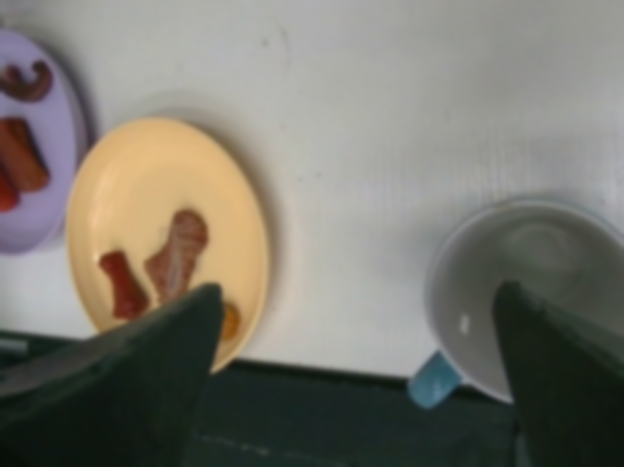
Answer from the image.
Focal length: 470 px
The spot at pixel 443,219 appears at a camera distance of 28.7 cm.
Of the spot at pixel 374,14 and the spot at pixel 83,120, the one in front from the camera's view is the spot at pixel 374,14.
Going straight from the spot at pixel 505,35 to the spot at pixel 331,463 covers 31.3 cm.
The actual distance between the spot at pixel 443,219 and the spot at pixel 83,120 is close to 30.9 cm.
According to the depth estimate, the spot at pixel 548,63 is 24.9 cm from the camera.
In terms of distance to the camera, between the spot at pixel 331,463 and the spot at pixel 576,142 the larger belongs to the spot at pixel 331,463.
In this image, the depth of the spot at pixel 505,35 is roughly 25.8 cm.
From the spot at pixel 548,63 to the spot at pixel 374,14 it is 11.2 cm.
